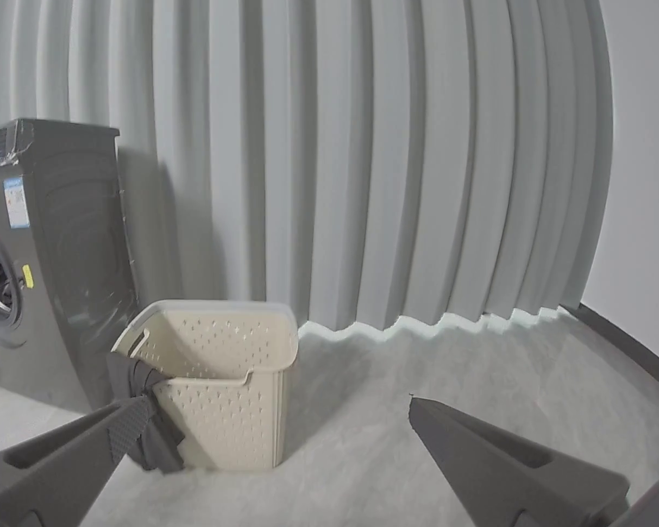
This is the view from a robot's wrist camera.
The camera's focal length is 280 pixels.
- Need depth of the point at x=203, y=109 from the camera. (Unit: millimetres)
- About 882 millimetres.
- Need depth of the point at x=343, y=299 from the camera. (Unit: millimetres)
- About 1156 millimetres.
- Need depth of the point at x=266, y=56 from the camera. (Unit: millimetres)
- About 822 millimetres.
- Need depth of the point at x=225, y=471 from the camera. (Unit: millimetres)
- About 575 millimetres.
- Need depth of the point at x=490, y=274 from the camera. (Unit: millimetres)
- About 1199 millimetres.
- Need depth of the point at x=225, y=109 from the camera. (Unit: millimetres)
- About 866 millimetres.
